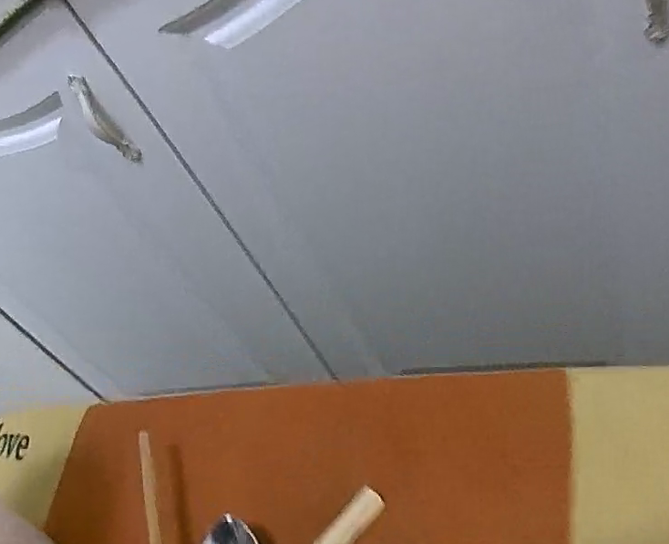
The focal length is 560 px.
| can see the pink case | 0 |
| measured depth of the orange patterned mat at pixel (479, 446) | 7 inches |
| the spot at (580, 271) range from camera | 20 inches |
